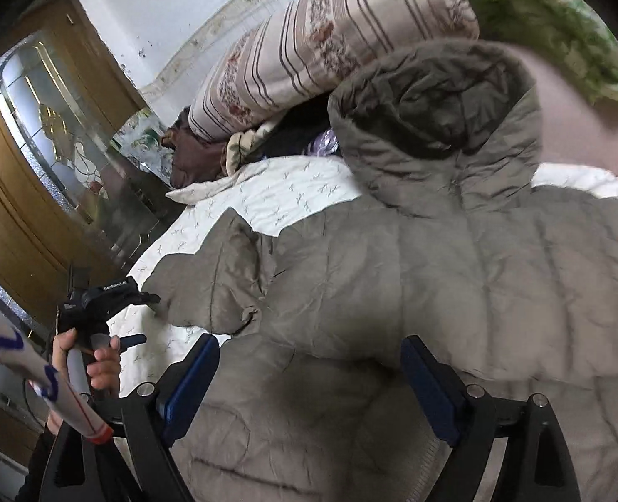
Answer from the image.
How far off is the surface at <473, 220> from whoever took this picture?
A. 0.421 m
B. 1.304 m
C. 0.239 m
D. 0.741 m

C.

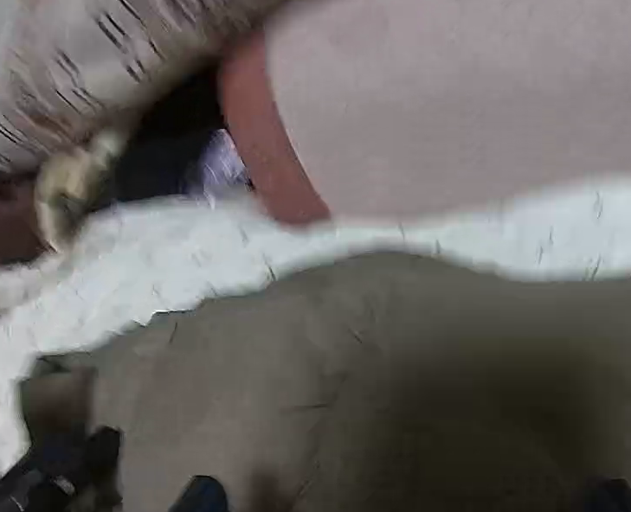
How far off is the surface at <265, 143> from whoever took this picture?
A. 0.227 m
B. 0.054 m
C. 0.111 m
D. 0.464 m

D.

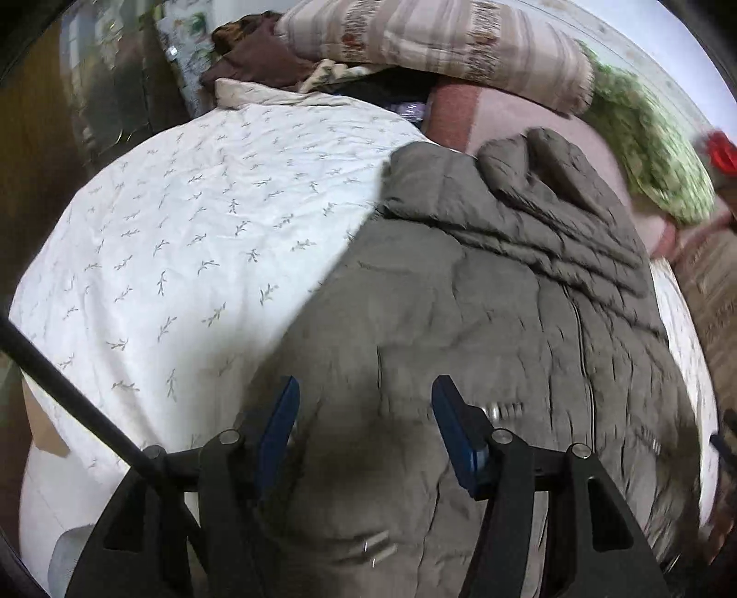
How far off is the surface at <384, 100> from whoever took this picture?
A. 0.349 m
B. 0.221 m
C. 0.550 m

C.

